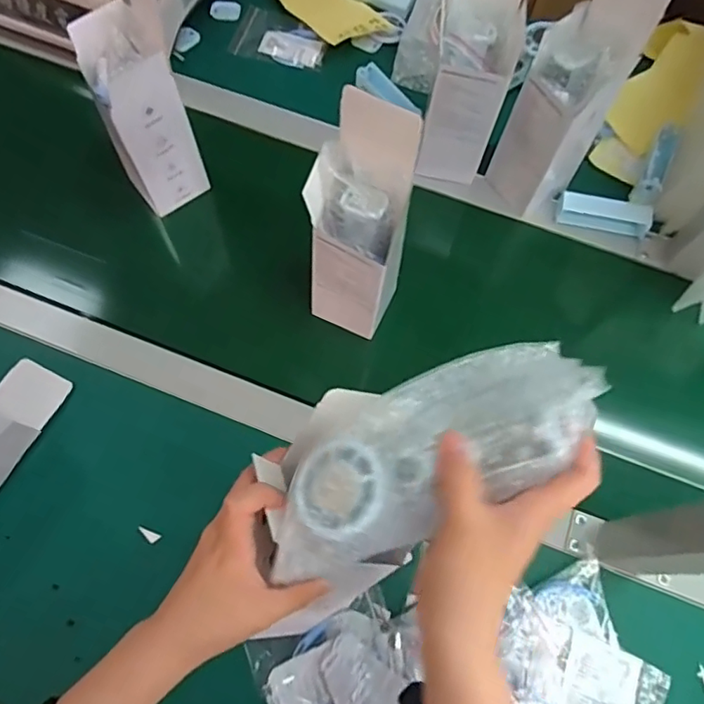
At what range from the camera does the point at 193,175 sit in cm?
63.2

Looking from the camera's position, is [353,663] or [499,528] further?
[353,663]

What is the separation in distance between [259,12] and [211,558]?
73.1 centimetres

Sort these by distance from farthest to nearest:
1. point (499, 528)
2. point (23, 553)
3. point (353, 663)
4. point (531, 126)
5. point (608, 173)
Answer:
1. point (608, 173)
2. point (531, 126)
3. point (23, 553)
4. point (353, 663)
5. point (499, 528)

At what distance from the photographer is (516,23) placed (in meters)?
0.530

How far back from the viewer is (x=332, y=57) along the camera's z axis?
732 millimetres

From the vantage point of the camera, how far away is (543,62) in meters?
0.535

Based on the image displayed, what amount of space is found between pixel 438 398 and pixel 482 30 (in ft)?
1.366

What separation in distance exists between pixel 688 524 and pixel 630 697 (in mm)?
191

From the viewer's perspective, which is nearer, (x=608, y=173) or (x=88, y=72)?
(x=88, y=72)

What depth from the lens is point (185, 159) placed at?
1.997 feet

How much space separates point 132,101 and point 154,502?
0.369 meters

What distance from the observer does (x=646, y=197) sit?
2.141ft

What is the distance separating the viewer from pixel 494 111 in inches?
22.40

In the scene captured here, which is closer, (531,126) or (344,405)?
(344,405)

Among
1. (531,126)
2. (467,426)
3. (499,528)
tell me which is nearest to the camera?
(499,528)

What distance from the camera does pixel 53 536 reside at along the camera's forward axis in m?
0.519

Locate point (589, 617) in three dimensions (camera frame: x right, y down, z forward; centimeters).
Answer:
(21.4, 23.9, 50.4)

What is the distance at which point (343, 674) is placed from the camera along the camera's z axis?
456 mm

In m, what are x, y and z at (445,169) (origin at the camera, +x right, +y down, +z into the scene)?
(0.111, -0.217, 0.667)

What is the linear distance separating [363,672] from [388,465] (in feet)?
0.790

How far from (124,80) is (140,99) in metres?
0.023

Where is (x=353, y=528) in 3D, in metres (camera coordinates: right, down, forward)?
(0.001, 0.099, 0.316)
